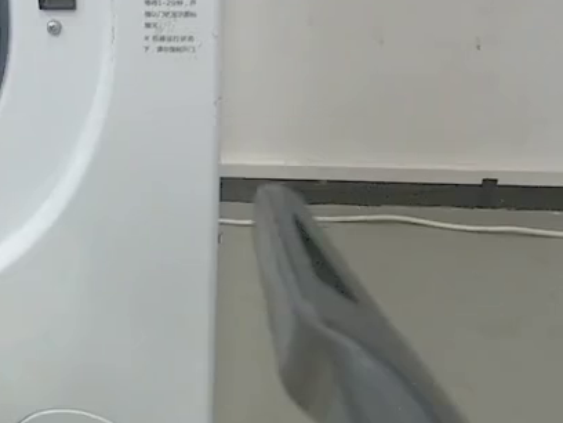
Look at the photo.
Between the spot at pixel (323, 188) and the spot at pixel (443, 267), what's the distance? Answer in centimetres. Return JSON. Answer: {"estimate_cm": 19.3}
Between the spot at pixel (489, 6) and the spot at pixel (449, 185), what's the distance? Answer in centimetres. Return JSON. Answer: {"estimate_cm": 25.8}
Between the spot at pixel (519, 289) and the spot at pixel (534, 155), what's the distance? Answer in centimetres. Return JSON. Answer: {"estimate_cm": 20.3}
